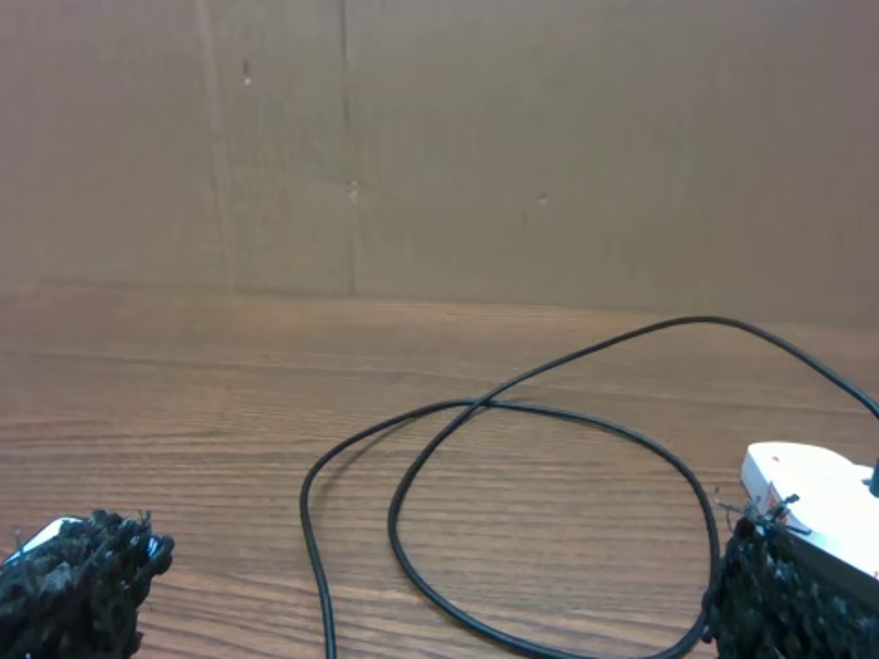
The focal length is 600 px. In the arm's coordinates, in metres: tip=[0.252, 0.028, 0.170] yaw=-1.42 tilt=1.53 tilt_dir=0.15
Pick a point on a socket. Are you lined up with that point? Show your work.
Socket: pixel (828, 498)
Spot straight below the gripper: below the picture
Gap right in the picture ≈ 0.190 m
Gap up in the picture ≈ 0.151 m
Picture right, in the arm's axes = (cos(yaw), sin(yaw)) = (cos(-1.42), sin(-1.42)) = (0.150, -0.989)
Picture up, in the arm's axes = (-sin(yaw), cos(yaw)) = (0.989, 0.150)
Move = gap right × picture right + gap up × picture up = 0.190 × (0.150, -0.989) + 0.151 × (0.989, 0.150) = (0.178, -0.165) m
New position = tip + move = (0.252, 0.028) + (0.178, -0.165) = (0.430, -0.137) m
Distance to move = √(0.178² + (-0.165)²) = 0.243 m
Lined up (within 0.02 m)? 0.243 ≥ 0.02, so no
